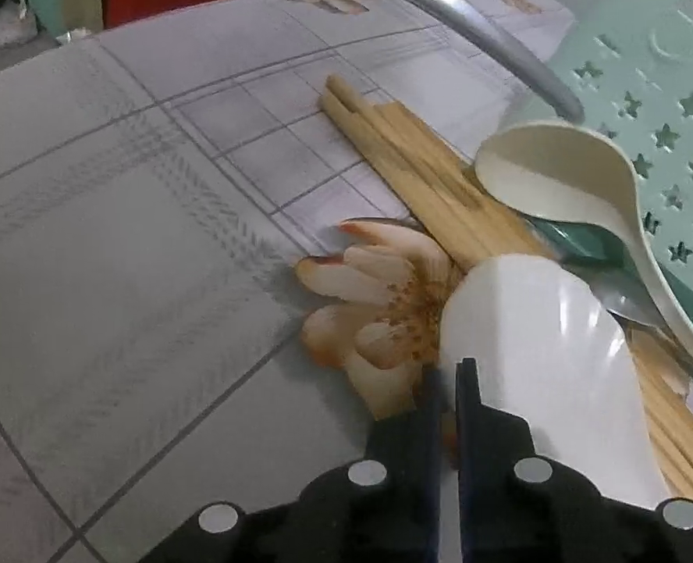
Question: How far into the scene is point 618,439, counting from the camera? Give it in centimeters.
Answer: 10.5 centimetres

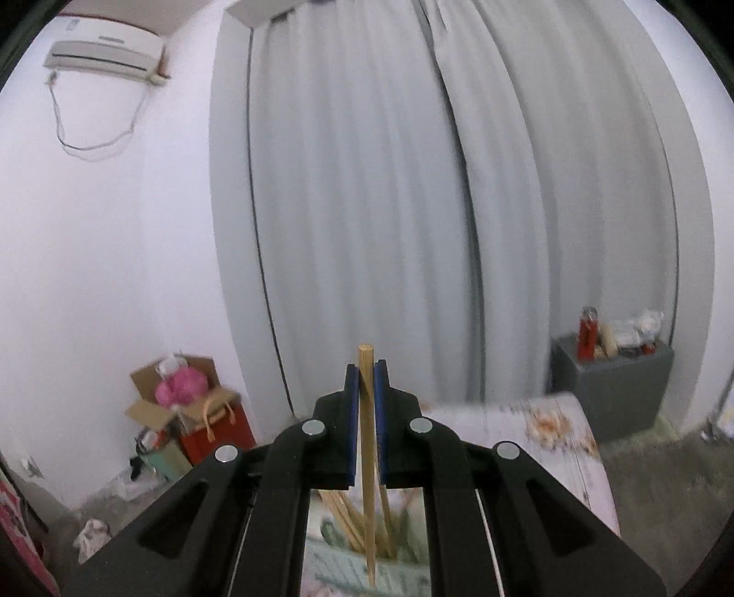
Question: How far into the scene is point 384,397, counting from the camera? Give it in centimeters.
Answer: 10.2 centimetres

